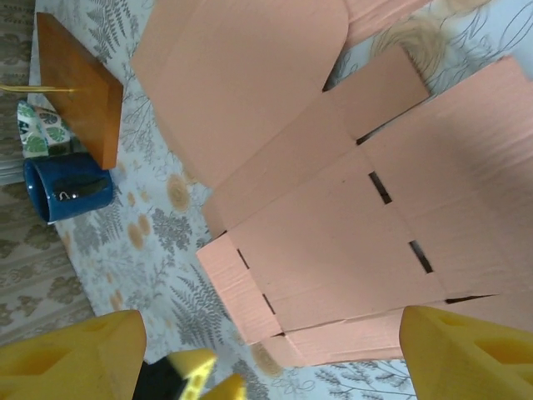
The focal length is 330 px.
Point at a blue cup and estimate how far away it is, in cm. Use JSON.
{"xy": [67, 185], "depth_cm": 40.3}
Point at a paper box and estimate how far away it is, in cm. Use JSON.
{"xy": [346, 233], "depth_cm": 21.4}
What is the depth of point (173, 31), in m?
0.256
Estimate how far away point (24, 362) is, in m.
0.068
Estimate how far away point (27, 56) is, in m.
0.570
